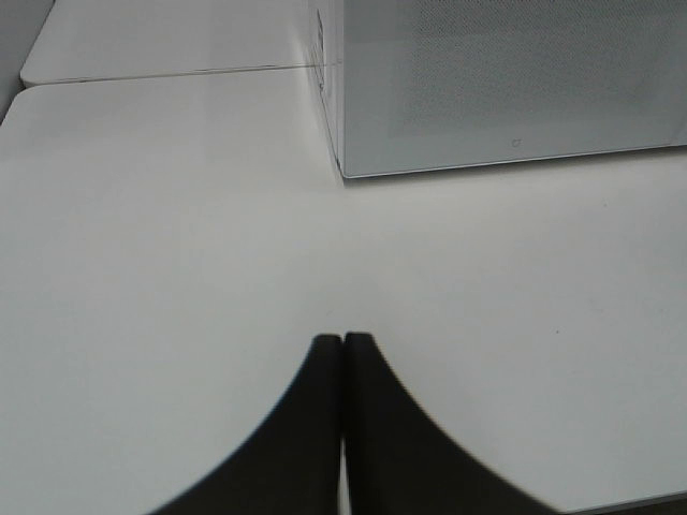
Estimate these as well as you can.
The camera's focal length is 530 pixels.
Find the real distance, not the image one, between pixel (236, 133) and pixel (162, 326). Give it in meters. 0.249 m
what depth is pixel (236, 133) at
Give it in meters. 0.587 m
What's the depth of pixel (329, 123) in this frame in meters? 0.569 m
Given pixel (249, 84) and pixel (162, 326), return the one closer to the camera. Pixel (162, 326)
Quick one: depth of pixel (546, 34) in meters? 0.435 m
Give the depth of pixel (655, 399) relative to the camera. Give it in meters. 0.380 m
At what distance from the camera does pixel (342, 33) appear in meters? 0.413 m
